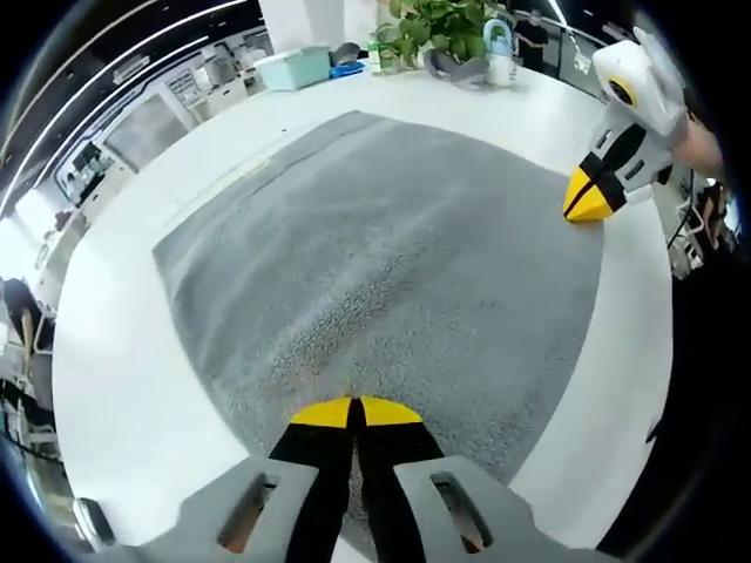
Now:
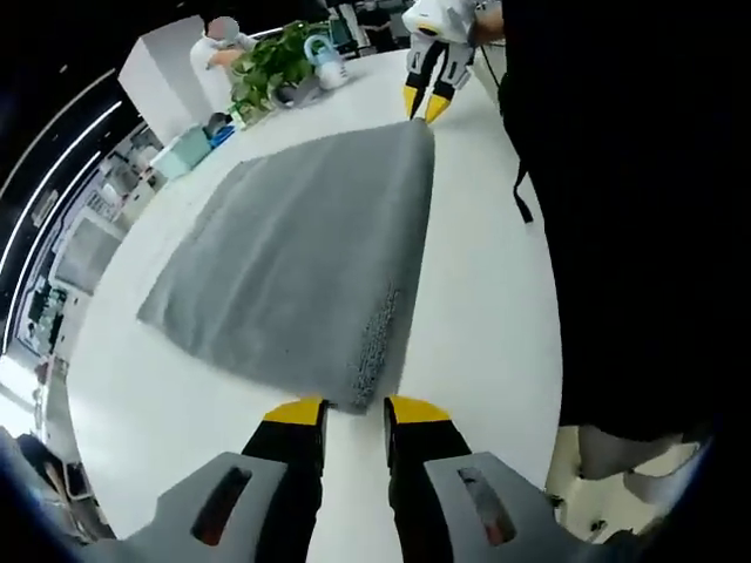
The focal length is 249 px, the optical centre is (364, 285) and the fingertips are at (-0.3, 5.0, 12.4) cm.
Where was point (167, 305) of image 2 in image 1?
[189, 270]
